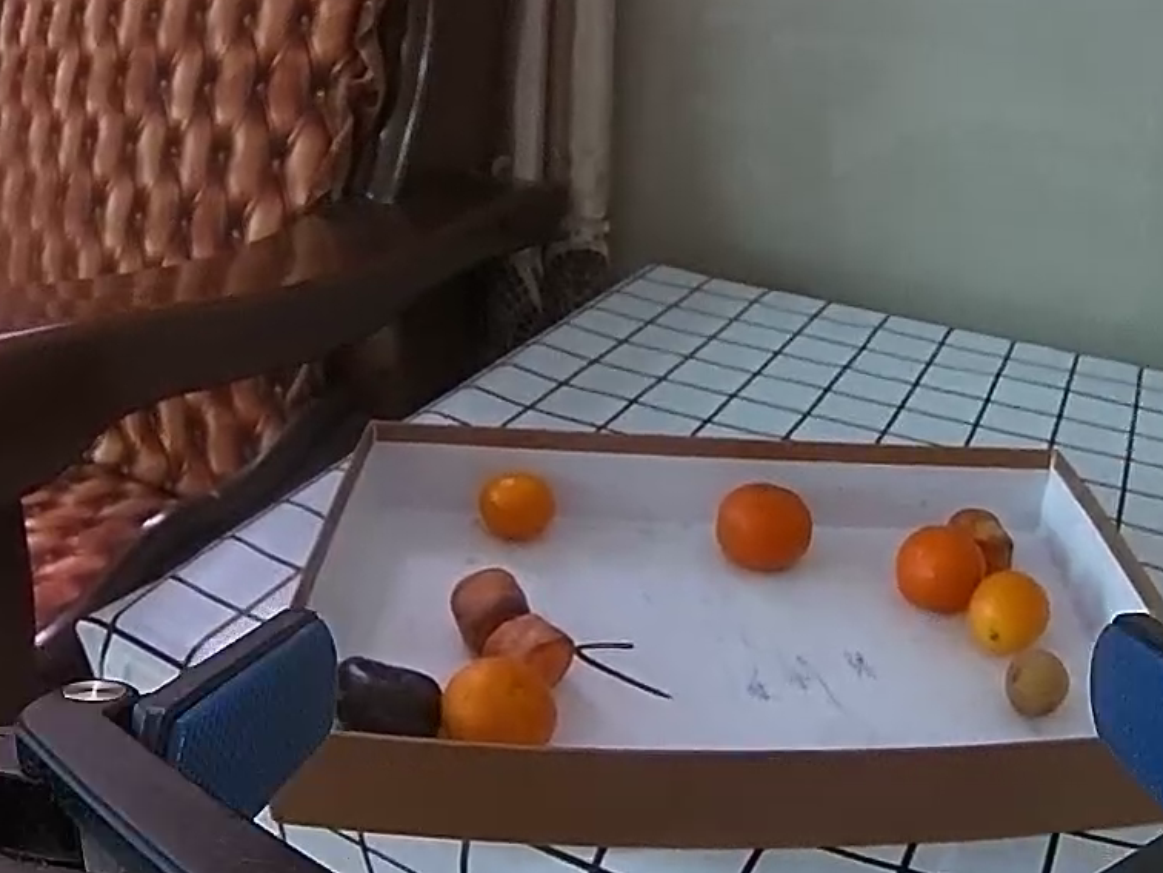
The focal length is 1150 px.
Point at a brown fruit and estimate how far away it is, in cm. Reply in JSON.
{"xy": [491, 598], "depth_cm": 42.8}
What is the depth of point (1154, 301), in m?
0.795
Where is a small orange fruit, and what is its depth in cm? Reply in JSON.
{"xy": [765, 528], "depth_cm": 49.9}
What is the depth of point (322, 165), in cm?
75.4
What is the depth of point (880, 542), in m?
0.534
